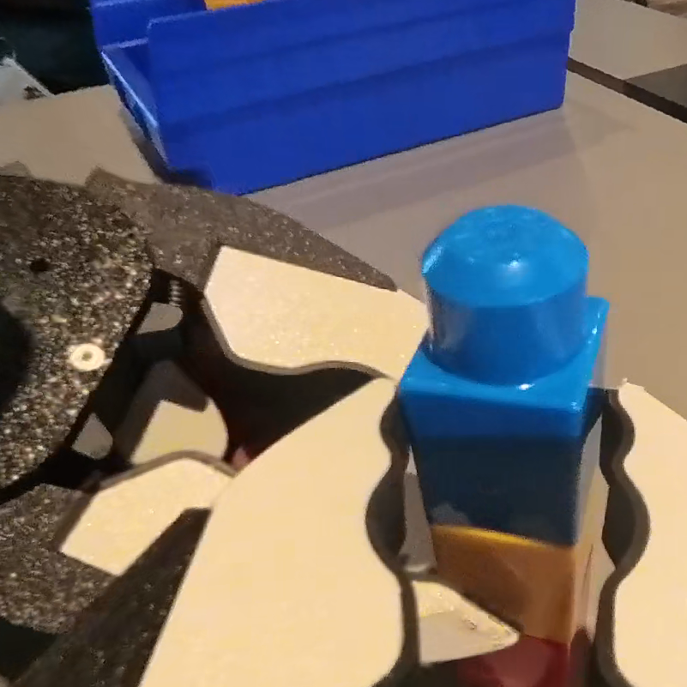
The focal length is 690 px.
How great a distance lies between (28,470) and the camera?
146mm

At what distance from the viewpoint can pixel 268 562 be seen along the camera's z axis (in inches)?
3.32

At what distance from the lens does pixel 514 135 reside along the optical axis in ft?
1.629

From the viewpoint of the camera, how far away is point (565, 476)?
0.114 meters

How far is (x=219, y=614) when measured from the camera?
78 millimetres

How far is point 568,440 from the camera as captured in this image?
0.109 metres

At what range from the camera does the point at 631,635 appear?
0.065 meters

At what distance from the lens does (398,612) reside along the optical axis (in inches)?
2.89

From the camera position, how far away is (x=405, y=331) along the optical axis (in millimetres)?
165
